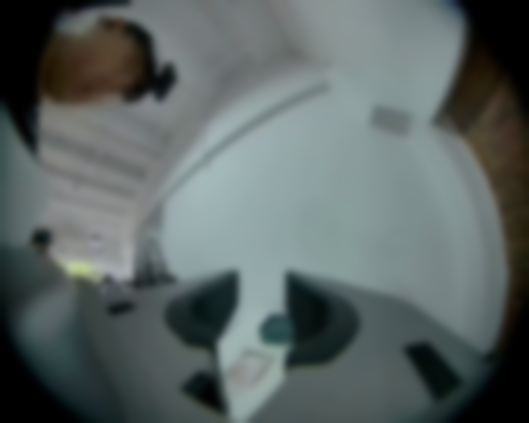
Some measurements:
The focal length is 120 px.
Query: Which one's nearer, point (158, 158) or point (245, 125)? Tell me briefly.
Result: Point (245, 125), I think.
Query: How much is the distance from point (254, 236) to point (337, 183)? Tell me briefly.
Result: Around 56.4 cm, point to point.
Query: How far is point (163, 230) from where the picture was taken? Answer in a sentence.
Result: It's 146.5 cm away.
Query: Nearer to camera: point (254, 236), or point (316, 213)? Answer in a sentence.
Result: Point (316, 213) is nearer the lens.
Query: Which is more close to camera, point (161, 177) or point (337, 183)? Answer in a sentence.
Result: Pretty sure it's point (337, 183).
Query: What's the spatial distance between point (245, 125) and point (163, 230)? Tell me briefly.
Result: roughly 170.4 cm
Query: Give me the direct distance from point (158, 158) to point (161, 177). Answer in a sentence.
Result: I'd say 93.5 cm.
